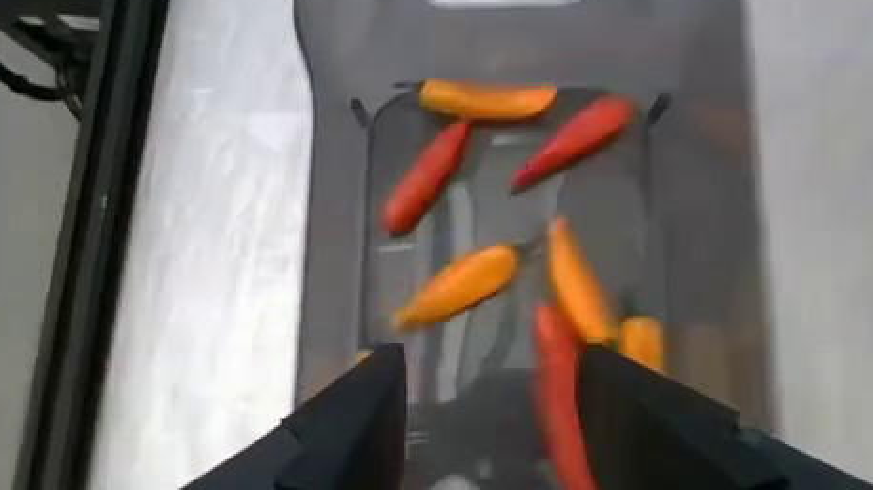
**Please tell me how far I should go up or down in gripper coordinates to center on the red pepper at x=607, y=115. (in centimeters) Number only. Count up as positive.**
3.0

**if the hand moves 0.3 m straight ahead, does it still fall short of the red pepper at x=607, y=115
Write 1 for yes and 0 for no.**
0

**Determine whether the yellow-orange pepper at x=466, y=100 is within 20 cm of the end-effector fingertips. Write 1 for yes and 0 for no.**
1

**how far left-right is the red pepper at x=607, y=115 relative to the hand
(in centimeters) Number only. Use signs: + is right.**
5.8

